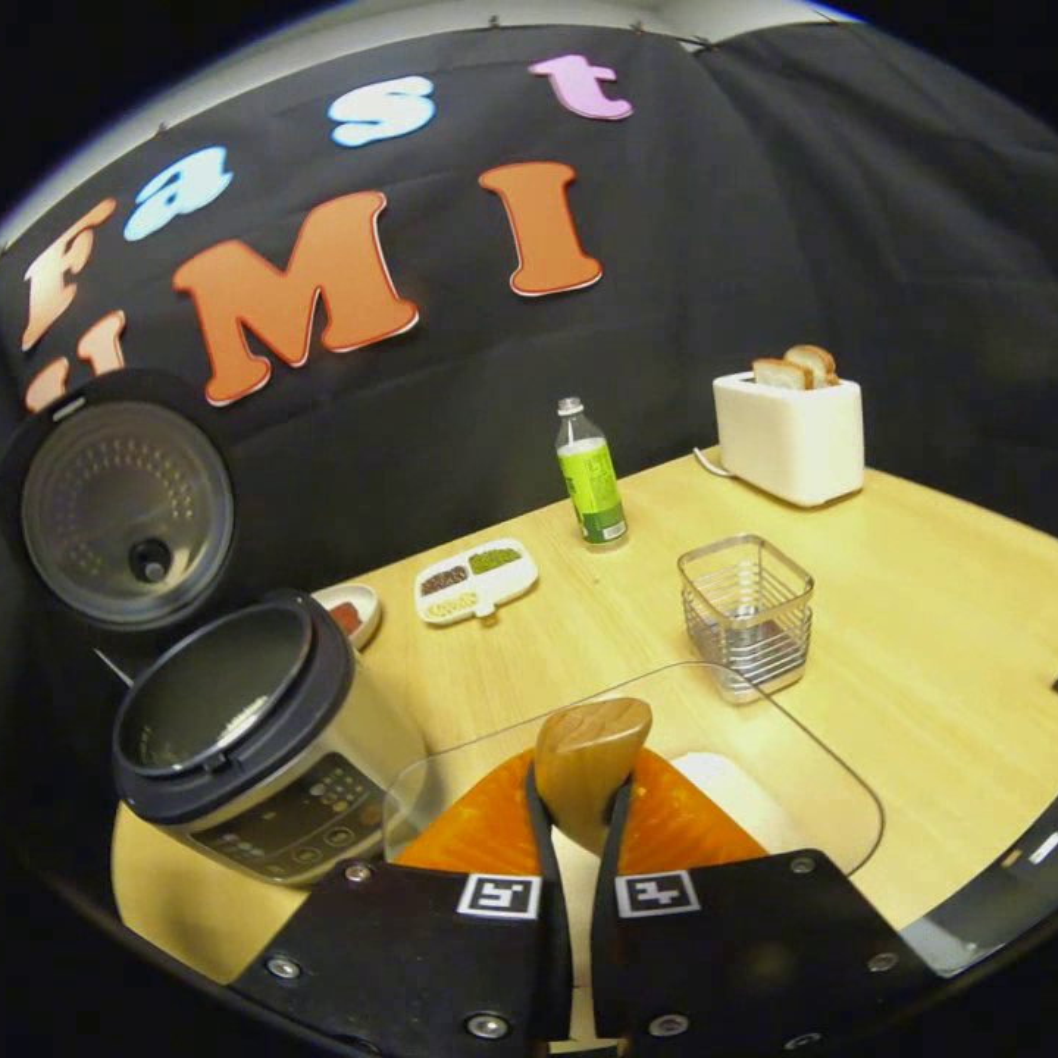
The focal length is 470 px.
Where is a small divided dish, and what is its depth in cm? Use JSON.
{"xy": [475, 578], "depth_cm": 61.1}
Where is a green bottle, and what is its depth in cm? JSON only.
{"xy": [587, 465], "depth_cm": 55.4}
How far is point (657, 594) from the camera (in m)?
0.503
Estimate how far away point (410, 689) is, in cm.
44.7
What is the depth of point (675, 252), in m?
0.695
